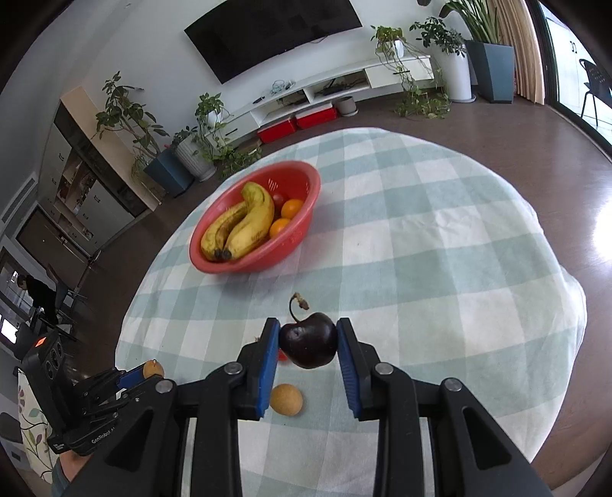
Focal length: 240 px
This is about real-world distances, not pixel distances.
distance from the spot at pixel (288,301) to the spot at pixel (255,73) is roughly 219.0 cm
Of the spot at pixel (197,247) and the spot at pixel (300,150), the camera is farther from the spot at pixel (300,150).
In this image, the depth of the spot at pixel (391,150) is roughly 32.4 cm.
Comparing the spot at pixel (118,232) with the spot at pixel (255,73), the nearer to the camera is the spot at pixel (255,73).
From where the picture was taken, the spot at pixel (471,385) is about 12.1 cm away.
